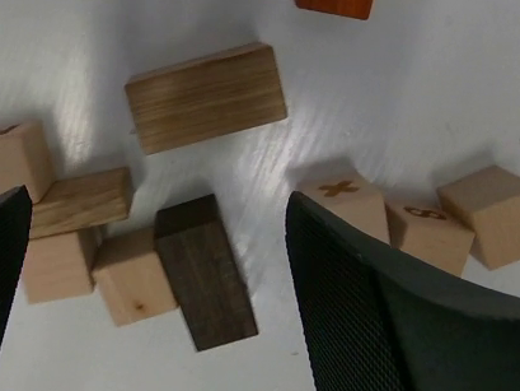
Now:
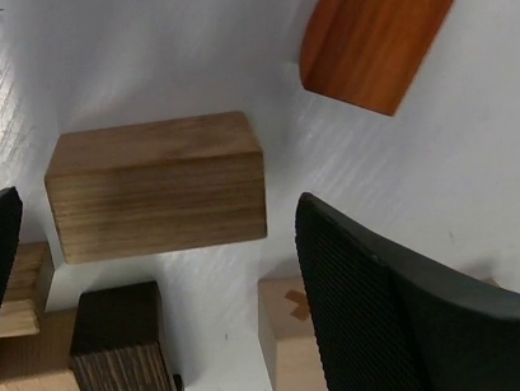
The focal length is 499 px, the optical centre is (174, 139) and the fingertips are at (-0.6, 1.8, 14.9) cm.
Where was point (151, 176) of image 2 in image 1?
[199, 75]
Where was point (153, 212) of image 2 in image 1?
[204, 103]
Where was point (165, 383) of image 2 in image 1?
[229, 258]
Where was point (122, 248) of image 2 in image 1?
[186, 136]
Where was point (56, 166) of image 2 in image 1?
[132, 81]
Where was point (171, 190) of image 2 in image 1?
[213, 84]
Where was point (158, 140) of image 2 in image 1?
[199, 60]
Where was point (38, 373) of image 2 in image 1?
[131, 257]
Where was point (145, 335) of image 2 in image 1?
[210, 217]
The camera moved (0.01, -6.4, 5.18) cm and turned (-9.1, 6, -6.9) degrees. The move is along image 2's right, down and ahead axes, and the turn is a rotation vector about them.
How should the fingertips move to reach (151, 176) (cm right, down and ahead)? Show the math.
In image 1: (199, 75)
Lens distortion: small
Corrected for the turn = (199, 75) rotated by (9.1, -6, 6.9) degrees = (159, -7)
Disparity in y = -7 − 176 = -183 px
Pixels from centre = -7 − 139 = -146 px
Depth = (focal length × move down − pixels from centre × move ahead) / disparity = (499 × (-6.4) − (-146) × 5.18) / (-183) = (-3193.6 − (-756.28)) / (-183) = -2437.32 / (-183) = 13.3 cm
Right of the camera = (x − centre x) × depth / focal length = (151 − 174) × 13.3 / 499 = -0.6 cm
Down from the camera = (y − centre y) × depth / focal length = (176 − 139) × 13.3 / 499 = 1.0 cm
From the fingertips = (right, down, depth) − fingertips = (-0.6, 1.0, 13.3) − (-0.6, 1.8, 14.9) = (0.0, -0.8, -1.6) cm
Between the fingers? maybe
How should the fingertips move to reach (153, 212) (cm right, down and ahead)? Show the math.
In image 1: (204, 103)
Lens distortion: small
Corrected for the turn = (204, 103) rotated by (9.1, -6, 6.9) degrees = (161, 23)
Disparity in y = 23 − 212 = -189 px
Pixels from centre = 23 − 139 = -116 px
Depth = (focal length × move down − pixels from centre × move ahead) / disparity = (499 × (-6.4) − (-116) × 5.18) / (-189) = (-3193.6 − (-600.88)) / (-189) = -2592.72 / (-189) = 13.7 cm
Right of the camera = (x − centre x) × depth / focal length = (153 − 174) × 13.7 / 499 = -0.6 cm
Down from the camera = (y − centre y) × depth / focal length = (212 − 139) × 13.7 / 499 = 2.0 cm
From the fingertips = (right, down, depth) − fingertips = (-0.6, 2.0, 13.7) − (-0.6, 1.8, 14.9) = (0.0, 0.2, -1.2) cm
Between the fingers? yes
